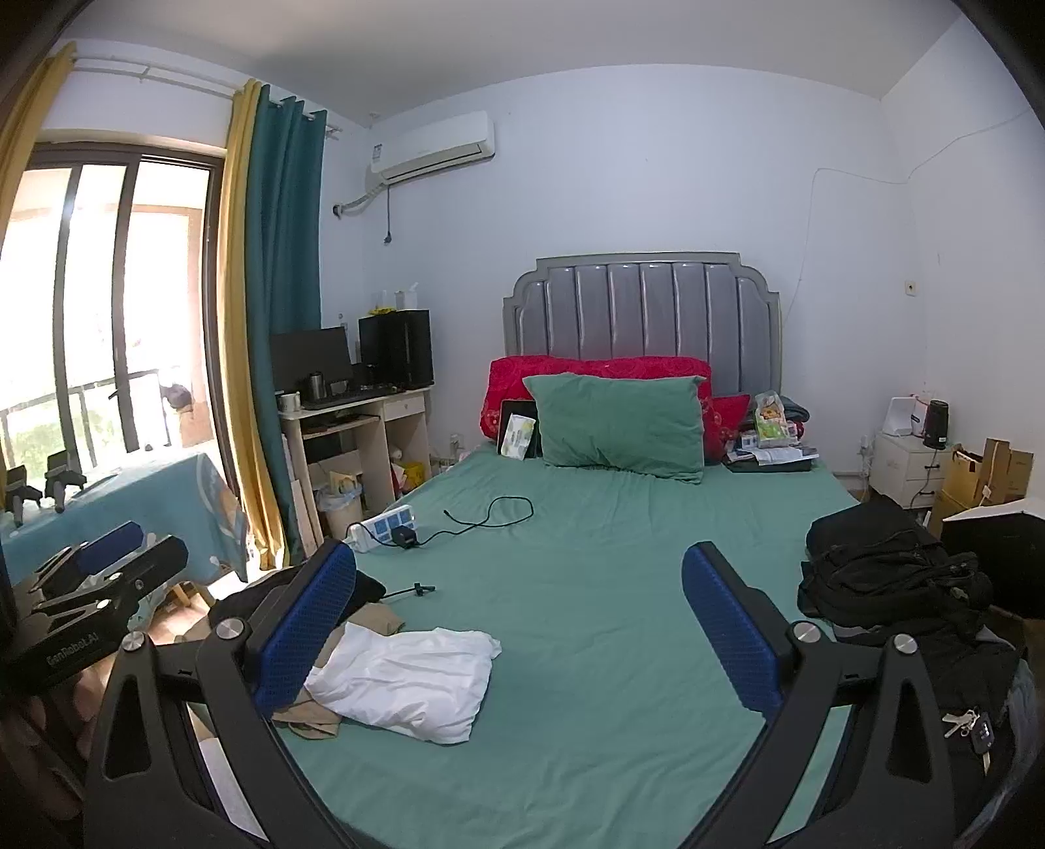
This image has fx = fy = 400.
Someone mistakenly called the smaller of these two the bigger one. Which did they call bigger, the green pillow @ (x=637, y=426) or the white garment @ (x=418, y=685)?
The white garment.

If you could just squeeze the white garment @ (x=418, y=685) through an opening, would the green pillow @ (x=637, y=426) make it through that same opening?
No.

